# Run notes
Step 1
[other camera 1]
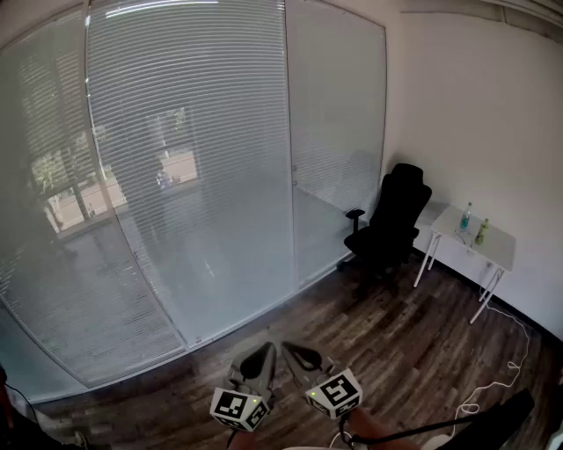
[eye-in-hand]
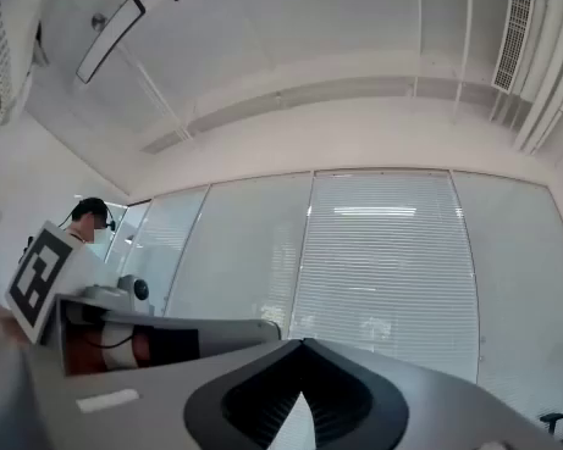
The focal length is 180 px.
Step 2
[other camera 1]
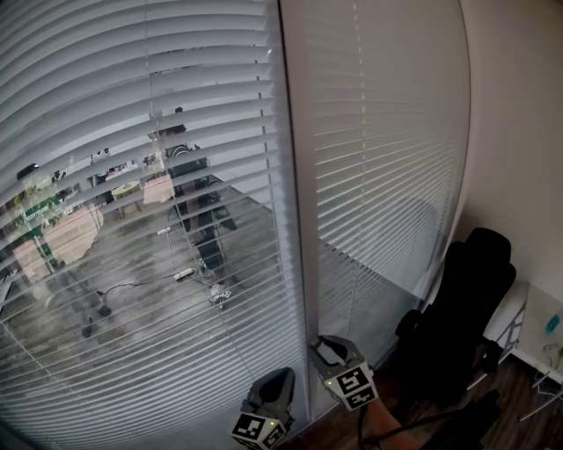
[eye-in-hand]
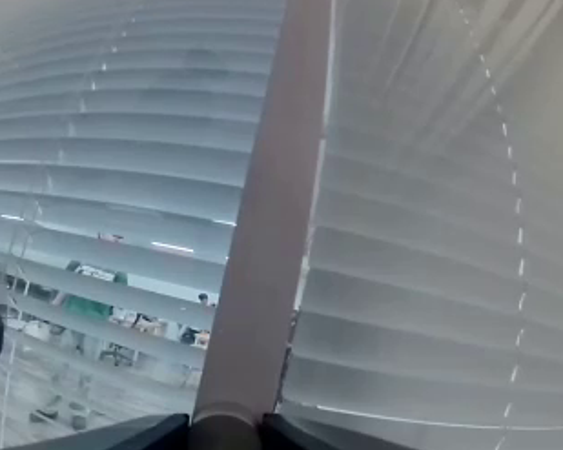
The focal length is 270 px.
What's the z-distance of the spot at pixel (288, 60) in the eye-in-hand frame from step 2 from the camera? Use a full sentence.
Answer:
Looking through the camera, the spot at pixel (288, 60) in the eye-in-hand frame from step 2 is about 5.9 in away.
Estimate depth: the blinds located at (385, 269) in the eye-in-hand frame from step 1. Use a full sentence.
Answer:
The distance from the camera to the blinds located at (385, 269) in the eye-in-hand frame from step 1 is 35.3 in.
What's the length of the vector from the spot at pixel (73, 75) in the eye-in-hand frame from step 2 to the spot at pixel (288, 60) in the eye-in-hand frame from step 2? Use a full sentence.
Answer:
The spot at pixel (73, 75) in the eye-in-hand frame from step 2 and the spot at pixel (288, 60) in the eye-in-hand frame from step 2 sit about 7.6 in from each other.
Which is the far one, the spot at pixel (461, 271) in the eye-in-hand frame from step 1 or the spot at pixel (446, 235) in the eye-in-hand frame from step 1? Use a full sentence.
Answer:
Of the spot at pixel (461, 271) in the eye-in-hand frame from step 1 and the spot at pixel (446, 235) in the eye-in-hand frame from step 1, the more remote from the camera is the spot at pixel (446, 235) in the eye-in-hand frame from step 1.
